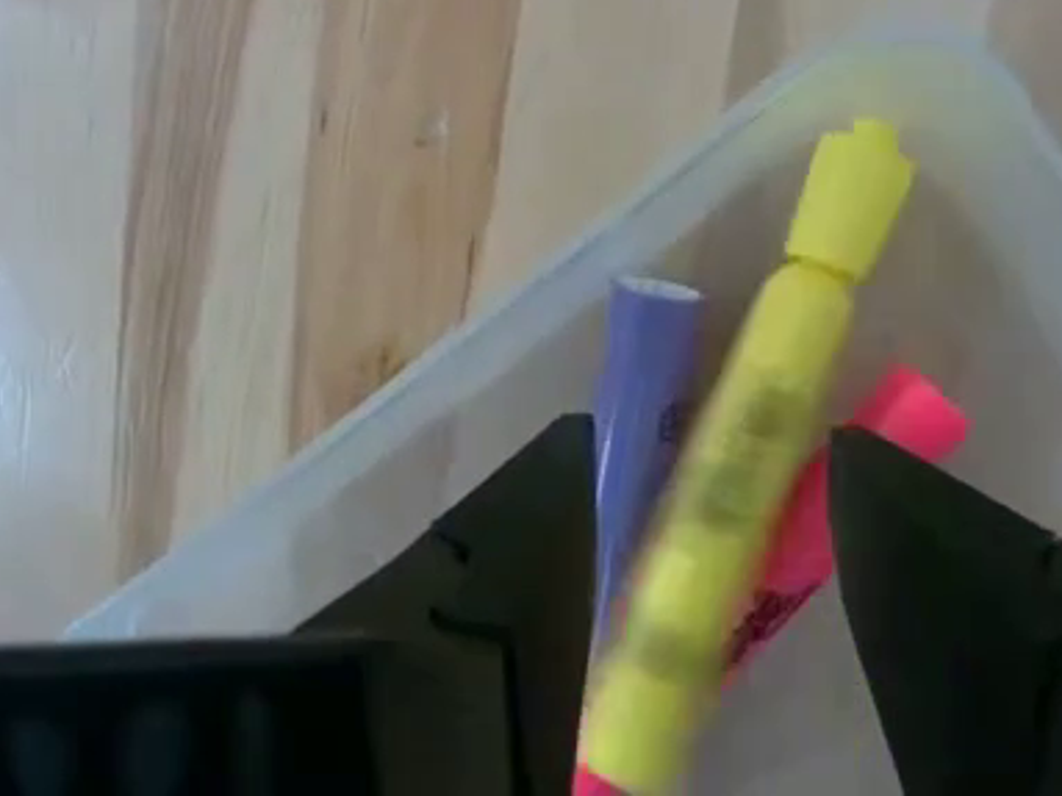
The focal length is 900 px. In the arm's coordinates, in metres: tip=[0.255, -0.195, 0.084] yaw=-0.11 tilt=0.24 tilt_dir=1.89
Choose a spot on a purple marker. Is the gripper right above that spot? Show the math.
Purple marker: pixel (653, 309)
Where the gripper would land: (728, 371)
Gap right in the image ≈ -0.014 m
Gap up in the image ≈ 0.010 m
Image right, in the arm's axes = (cos(yaw), sin(yaw)) = (cos(-0.11), sin(-0.11)) = (0.994, -0.110)
Image up, in the arm's axes = (-sin(yaw), cos(yaw)) = (0.110, 0.994)
Move = gap right × image right + gap up × image up = -0.014 × (0.994, -0.110) + 0.010 × (0.110, 0.994) = (-0.013, 0.011) m
Target = tip + move = (0.255, -0.195) + (-0.013, 0.011) = (0.242, -0.184) m
Length of the move = √((-0.013)² + 0.011²) = 0.017 m
Lined up (within 0.02 m)? 0.017 < 0.02, so yes
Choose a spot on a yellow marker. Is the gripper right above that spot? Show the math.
Yellow marker: pixel (752, 436)
Where the gripper would land: (728, 371)
Gap right in the image ≈ 0.004 m
Gap up in the image ≈ -0.012 m
Image right, in the arm's axes = (cos(yaw), sin(yaw)) = (cos(-0.11), sin(-0.11)) = (0.994, -0.110)
Image up, in the arm's axes = (-sin(yaw), cos(yaw)) = (0.110, 0.994)
Move = gap right × image right + gap up × image up = 0.004 × (0.994, -0.110) + (-0.012) × (0.110, 0.994) = (0.003, -0.012) m
Target = tip + move = (0.255, -0.195) + (0.003, -0.012) = (0.258, -0.207) m
Length of the move = √(0.003² + (-0.012)²) = 0.012 m
Lined up (within 0.02 m)? 0.012 < 0.02, so yes
